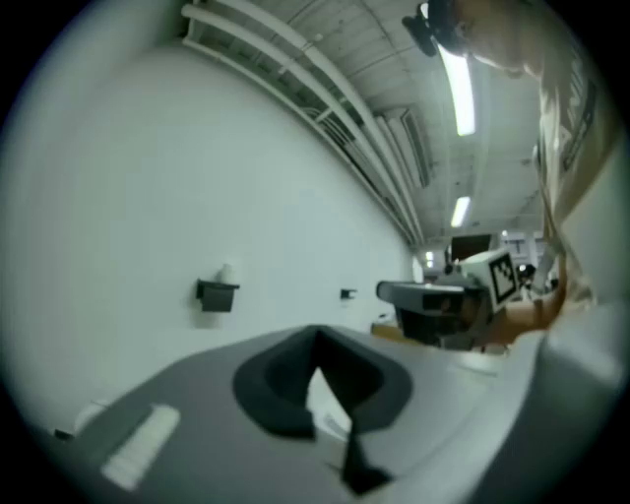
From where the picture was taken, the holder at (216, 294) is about 21 inches away.
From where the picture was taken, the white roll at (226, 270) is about 23 inches away.
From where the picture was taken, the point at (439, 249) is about 149 inches away.
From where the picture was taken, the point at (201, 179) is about 23 inches away.
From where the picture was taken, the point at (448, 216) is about 99 inches away.
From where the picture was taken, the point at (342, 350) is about 3 inches away.
